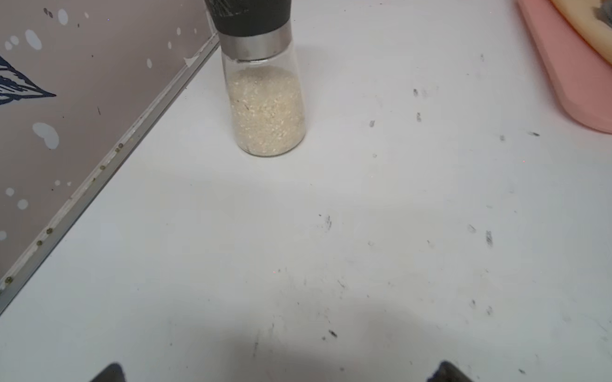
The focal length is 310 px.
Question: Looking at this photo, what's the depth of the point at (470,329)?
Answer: 6.7 inches

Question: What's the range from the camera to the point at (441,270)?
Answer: 7.5 inches

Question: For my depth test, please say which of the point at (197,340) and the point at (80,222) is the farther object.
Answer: the point at (80,222)

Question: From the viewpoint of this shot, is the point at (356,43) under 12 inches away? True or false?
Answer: false

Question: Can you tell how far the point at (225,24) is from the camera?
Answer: 7.4 inches

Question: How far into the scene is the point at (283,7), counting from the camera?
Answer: 7.6 inches

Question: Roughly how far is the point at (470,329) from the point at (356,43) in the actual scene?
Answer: 11.9 inches

